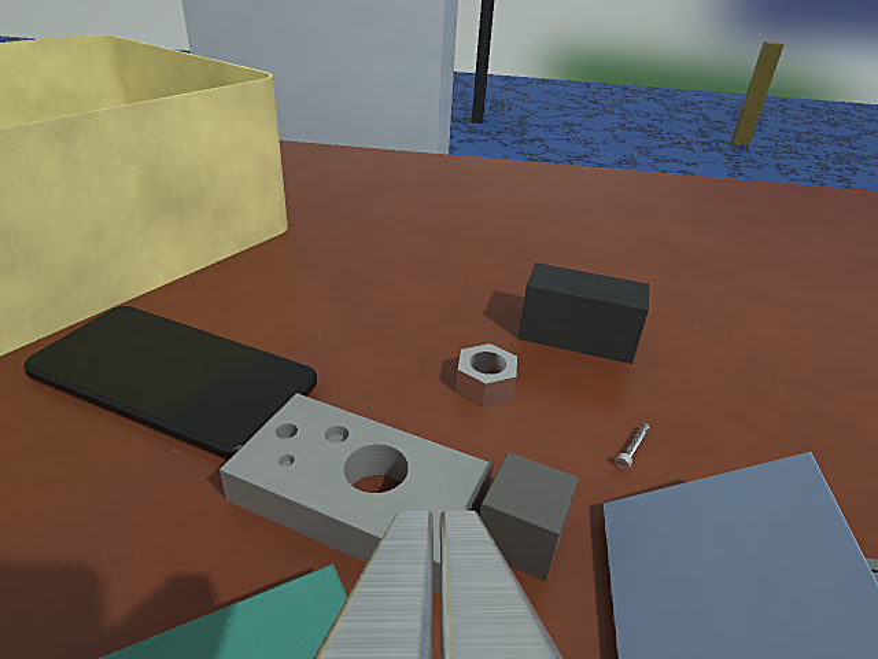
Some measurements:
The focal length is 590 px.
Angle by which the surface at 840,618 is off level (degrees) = 34
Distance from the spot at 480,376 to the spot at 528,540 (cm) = 11
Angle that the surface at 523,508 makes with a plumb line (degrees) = 90
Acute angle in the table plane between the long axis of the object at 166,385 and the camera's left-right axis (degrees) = 24
